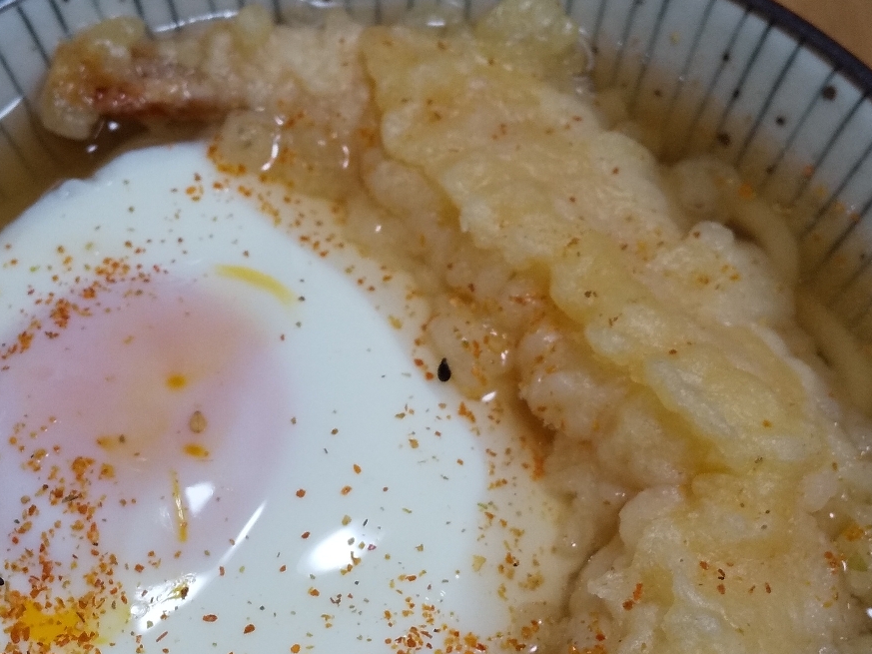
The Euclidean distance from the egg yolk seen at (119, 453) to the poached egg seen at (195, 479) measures 0.9 cm.
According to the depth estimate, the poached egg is 14.1 cm from the camera.
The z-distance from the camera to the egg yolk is 14.1 cm.
